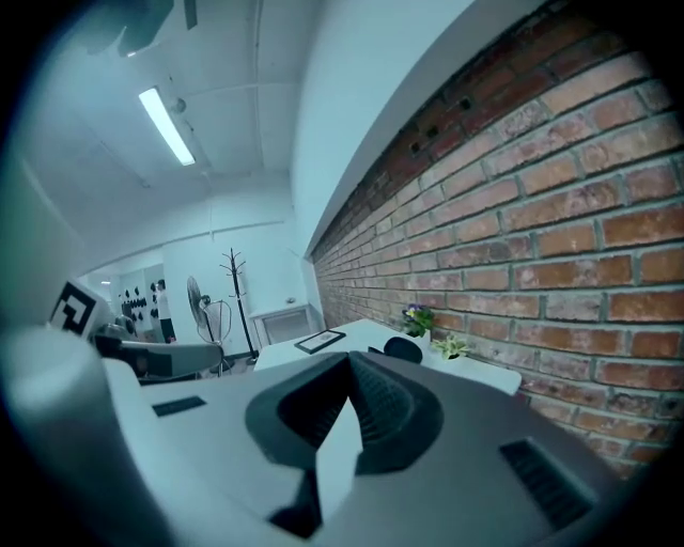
I need the actual distance from the surface at (430, 284) to the surface at (290, 217), not the on-screen one. Measure in cm. -> 271.4 cm.
Tell which is farther away: the dark rounded case @ (404, 348) or the surface at (277, 339). -> The surface at (277, 339).
Tell me which of the surface at (234, 387) and the surface at (465, 339) sits nearer to the lens. -> The surface at (234, 387).
which one closer to camera, the surface at (284, 192) or the surface at (430, 284)? -> The surface at (430, 284).
